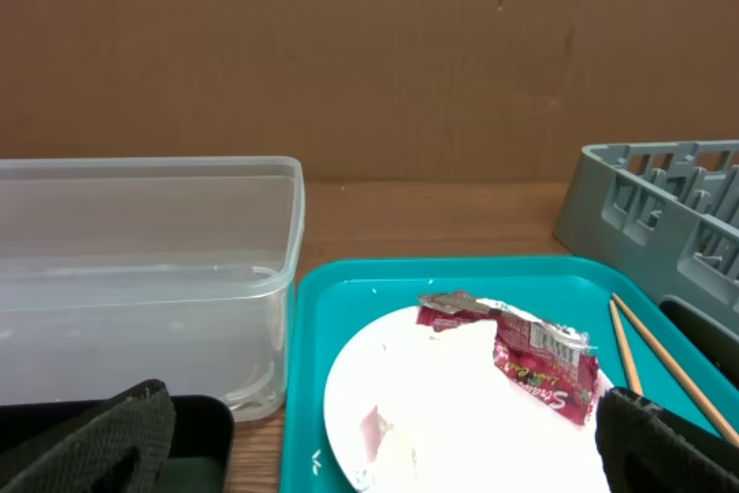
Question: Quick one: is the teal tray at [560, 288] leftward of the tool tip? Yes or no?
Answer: no

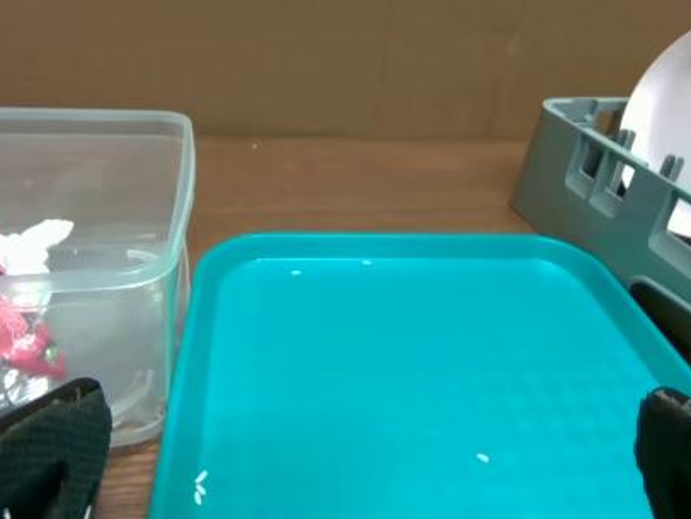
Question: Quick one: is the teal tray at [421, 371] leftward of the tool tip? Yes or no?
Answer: no

